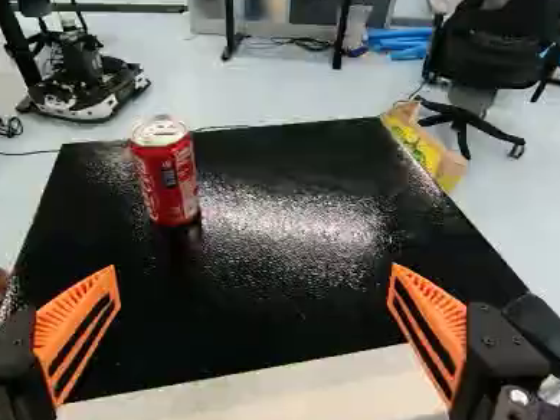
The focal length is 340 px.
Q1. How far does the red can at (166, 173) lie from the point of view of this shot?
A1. Looks like 30.5 centimeters.

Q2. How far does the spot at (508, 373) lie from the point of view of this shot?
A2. Looks like 12.0 centimeters.

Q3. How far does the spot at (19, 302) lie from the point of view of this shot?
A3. Looks like 27.6 centimeters.

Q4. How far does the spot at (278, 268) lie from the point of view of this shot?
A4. Looks like 32.8 centimeters.

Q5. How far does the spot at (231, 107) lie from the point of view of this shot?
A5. Looks like 213.3 centimeters.

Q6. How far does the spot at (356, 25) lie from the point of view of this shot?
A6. Looks like 274.1 centimeters.

